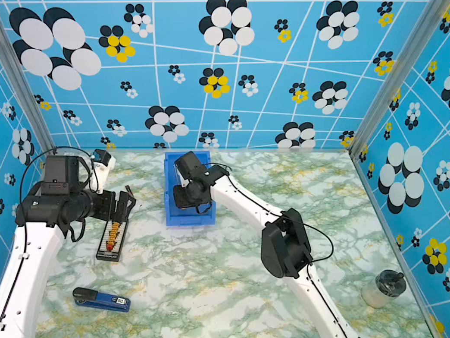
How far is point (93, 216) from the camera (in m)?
0.69
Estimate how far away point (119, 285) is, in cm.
89.9
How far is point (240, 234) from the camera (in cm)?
100.3
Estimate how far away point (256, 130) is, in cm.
119.8
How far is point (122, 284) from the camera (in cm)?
89.7
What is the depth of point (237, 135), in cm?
121.2
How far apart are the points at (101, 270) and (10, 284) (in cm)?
50.3
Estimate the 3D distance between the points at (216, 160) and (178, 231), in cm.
33.7
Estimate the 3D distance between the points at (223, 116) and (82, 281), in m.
0.72
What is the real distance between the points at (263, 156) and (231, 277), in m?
0.50
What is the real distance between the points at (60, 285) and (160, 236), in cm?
31.6
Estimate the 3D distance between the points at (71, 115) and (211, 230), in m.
0.65
